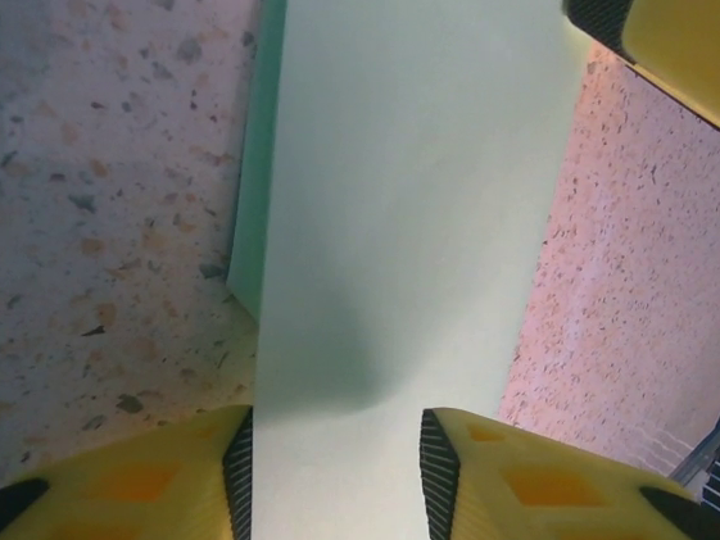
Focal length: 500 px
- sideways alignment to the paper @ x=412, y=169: 0.6 in to the right
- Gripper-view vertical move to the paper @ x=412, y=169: Up
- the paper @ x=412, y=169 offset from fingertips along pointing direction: 1.2 in
